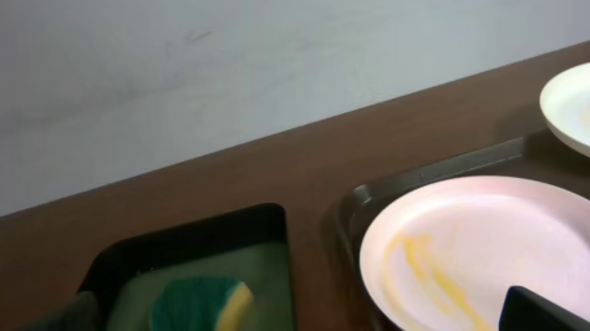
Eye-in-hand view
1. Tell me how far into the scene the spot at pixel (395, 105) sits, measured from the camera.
about 61.2 centimetres
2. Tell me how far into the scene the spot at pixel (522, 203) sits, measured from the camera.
about 34.1 centimetres
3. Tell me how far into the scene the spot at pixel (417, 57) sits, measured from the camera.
about 60.9 centimetres
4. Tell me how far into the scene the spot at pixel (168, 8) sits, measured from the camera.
about 53.4 centimetres
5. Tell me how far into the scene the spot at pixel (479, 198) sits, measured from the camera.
about 35.9 centimetres
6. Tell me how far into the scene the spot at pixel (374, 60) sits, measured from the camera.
about 60.2 centimetres
